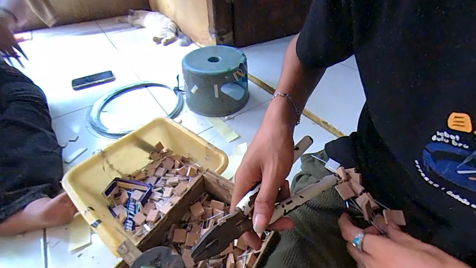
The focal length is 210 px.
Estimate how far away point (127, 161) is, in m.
0.441
